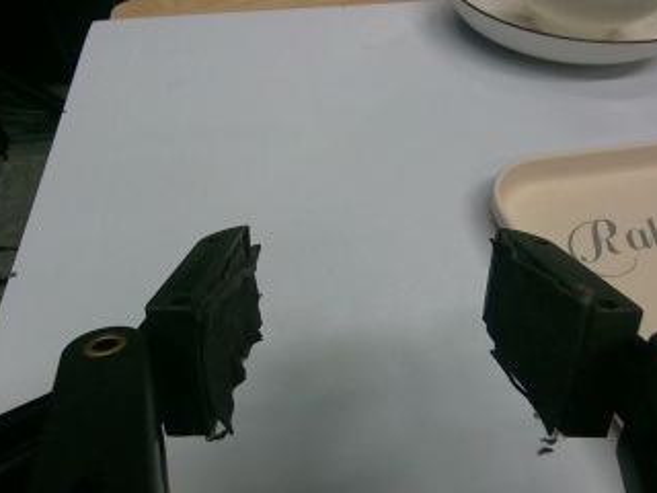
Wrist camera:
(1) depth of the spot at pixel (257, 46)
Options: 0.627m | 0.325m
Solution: 0.325m
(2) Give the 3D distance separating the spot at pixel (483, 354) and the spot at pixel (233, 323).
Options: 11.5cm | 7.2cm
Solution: 11.5cm
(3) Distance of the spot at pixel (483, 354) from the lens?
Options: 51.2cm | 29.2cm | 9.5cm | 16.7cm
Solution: 16.7cm
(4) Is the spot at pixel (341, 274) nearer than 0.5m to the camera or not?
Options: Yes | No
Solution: Yes
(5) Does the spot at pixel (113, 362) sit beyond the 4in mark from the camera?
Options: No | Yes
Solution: No
